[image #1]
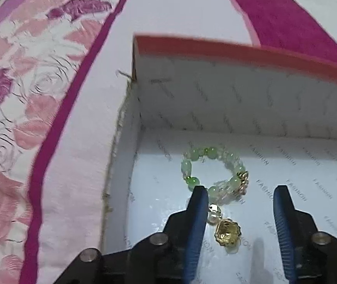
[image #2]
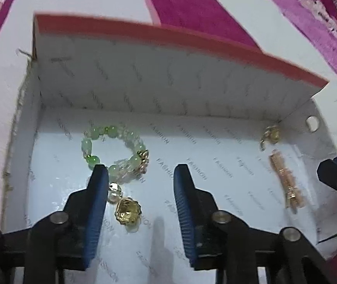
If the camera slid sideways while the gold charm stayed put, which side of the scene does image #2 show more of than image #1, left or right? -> Right.
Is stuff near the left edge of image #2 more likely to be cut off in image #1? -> No.
